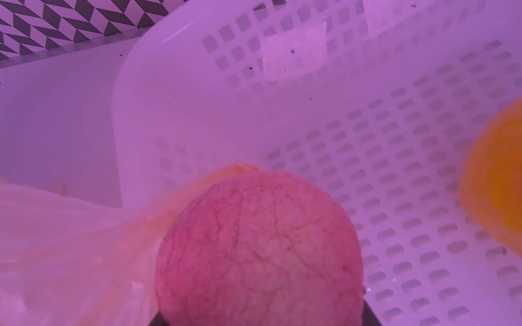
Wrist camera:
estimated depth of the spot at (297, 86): 0.203 m
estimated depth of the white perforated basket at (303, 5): 0.161 m
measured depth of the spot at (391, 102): 0.216 m
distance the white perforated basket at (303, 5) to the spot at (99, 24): 0.267 m
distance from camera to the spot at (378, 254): 0.197 m
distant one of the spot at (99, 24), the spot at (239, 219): The spot at (99, 24)
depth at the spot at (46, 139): 0.292 m
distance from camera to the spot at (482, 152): 0.165 m
